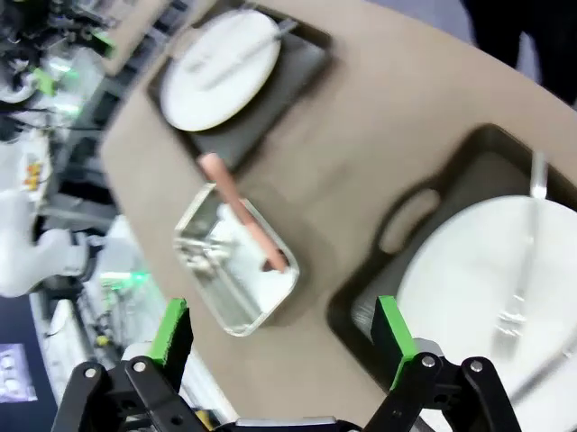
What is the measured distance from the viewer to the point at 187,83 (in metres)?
0.577

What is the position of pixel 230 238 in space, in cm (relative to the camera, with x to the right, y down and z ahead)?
(-8.4, 2.4, 46.3)

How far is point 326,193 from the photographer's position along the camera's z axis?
40.2 cm

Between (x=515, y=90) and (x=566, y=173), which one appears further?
(x=515, y=90)

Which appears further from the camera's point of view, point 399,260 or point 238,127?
point 238,127

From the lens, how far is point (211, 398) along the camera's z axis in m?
0.608

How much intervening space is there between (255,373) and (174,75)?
1.887 ft

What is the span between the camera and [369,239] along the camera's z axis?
1.191 ft

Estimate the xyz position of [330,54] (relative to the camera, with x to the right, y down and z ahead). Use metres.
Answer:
(0.061, -0.249, 0.442)

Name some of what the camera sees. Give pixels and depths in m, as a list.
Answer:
- plate (221, 68): 0.541 m
- table (379, 116): 0.385 m
- pan (234, 271): 0.449 m

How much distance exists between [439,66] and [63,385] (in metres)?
1.375

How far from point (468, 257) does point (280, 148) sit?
0.938 feet

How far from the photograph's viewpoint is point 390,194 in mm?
360

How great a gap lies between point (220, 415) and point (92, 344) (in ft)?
1.764

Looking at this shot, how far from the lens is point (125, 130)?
0.700m

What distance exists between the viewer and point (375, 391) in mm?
321

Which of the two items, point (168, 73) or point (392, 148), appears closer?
point (392, 148)

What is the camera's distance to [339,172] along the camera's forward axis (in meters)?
0.399
